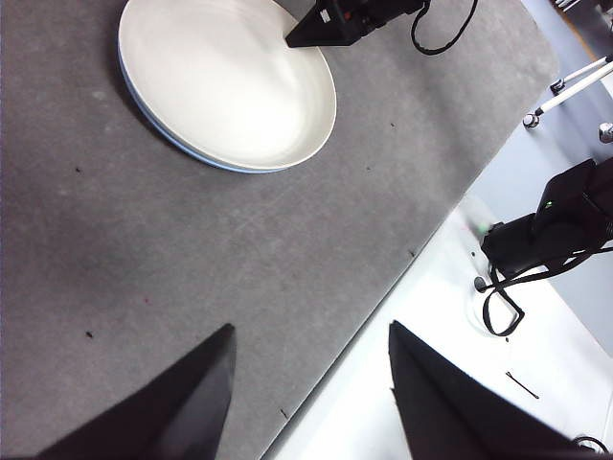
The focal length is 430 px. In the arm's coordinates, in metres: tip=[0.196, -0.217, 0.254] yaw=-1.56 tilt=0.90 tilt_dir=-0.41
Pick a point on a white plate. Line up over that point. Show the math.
White plate: pixel (228, 84)
Spot straight below the gripper: (167, 396)
Gap right in the image ≈ 0.016 m
Gap up in the image ≈ 0.280 m
Image right, in the arm's axes = (cos(yaw), sin(yaw)) = (cos(-1.56), sin(-1.56)) = (0.011, -1.000)
Image up, in the arm's axes = (-sin(yaw), cos(yaw)) = (1.000, 0.011)
Move = gap right × image right + gap up × image up = 0.016 × (0.011, -1.000) + 0.280 × (1.000, 0.011) = (0.280, -0.013) m
New position = tip + move = (0.196, -0.217) + (0.280, -0.013) = (0.476, -0.230) m
Distance to move = √(0.280² + (-0.013)²) = 0.280 m
Already lined up (within 0.02 m)? 0.280 ≥ 0.02, so no
